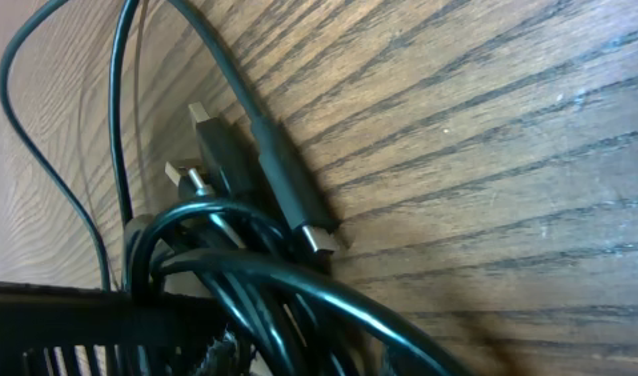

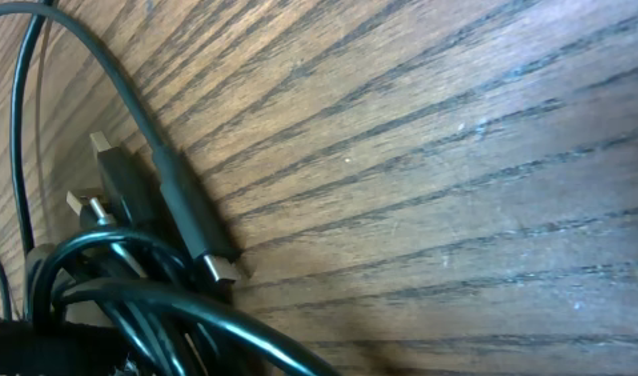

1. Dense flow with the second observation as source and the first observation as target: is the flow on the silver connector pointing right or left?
Right
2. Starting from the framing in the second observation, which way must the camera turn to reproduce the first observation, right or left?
Left
